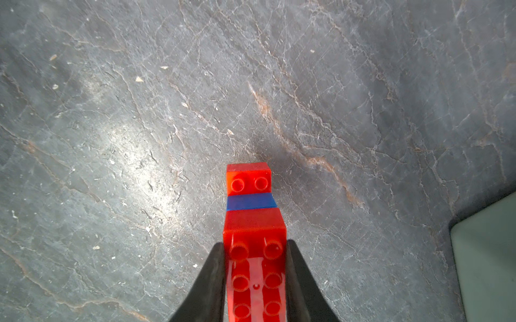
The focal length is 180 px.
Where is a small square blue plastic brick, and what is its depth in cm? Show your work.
Location: (255, 200)
Edges: (227, 203), (274, 199)
Apparent span = √((274 − 227)² + (203 − 199)²) = 47 px
True span ≈ 2.9 cm
Depth = focal length × true span ÷ apparent span = 180 × 2.9 ÷ 47 = 11.1 cm
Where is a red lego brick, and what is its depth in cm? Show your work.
Location: (248, 177)
Edges: (226, 180), (270, 177)
Apparent span = √((270 − 226)² + (180 − 177)²) = 44 px
True span ≈ 3.1 cm
Depth = focal length × true span ÷ apparent span = 180 × 3.1 ÷ 44 = 12.7 cm
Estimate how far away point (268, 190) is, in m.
0.127
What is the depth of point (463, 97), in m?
0.196
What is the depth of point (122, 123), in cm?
16.3
